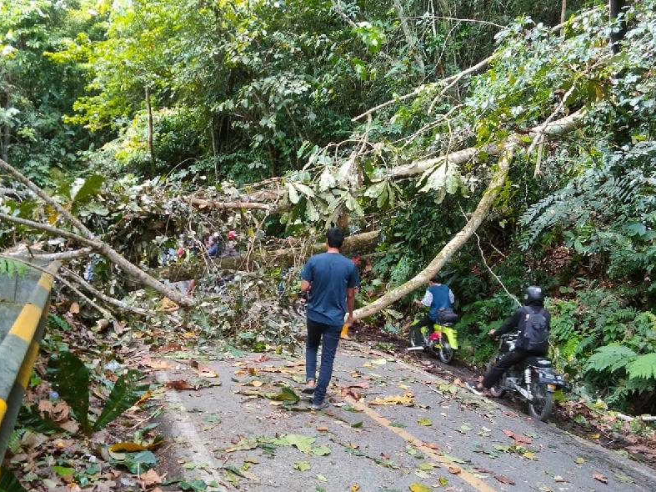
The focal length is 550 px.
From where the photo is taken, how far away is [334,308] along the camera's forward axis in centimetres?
536

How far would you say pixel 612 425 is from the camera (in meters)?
7.34

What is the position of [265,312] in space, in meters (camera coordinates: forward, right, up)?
(7.91, -0.91, -0.96)

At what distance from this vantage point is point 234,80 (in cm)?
1572

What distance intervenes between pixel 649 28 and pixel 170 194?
6748mm

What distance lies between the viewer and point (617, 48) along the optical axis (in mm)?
7653

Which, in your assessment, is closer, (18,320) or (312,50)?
(18,320)

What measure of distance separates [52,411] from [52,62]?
2325 centimetres

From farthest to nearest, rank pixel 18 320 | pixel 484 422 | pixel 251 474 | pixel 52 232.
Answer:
pixel 484 422 > pixel 52 232 > pixel 251 474 > pixel 18 320

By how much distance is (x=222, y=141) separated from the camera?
18065 mm

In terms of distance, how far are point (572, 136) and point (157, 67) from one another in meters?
13.0

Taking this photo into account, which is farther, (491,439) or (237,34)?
(237,34)

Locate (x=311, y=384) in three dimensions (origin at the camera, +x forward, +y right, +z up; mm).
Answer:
(5664, -173, -1432)

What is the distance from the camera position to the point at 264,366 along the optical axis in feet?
22.1

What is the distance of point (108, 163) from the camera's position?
1893 centimetres

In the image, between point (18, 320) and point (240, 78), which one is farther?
point (240, 78)

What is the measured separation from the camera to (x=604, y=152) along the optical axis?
26.0 ft

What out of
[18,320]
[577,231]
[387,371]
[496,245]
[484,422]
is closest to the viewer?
[18,320]

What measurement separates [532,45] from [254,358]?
6.23 metres

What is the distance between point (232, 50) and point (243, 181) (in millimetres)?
3960

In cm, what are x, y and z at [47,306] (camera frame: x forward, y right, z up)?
(383, -197, -42)

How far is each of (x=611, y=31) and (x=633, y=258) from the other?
135 inches

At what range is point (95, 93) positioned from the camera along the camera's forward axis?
80.3 feet
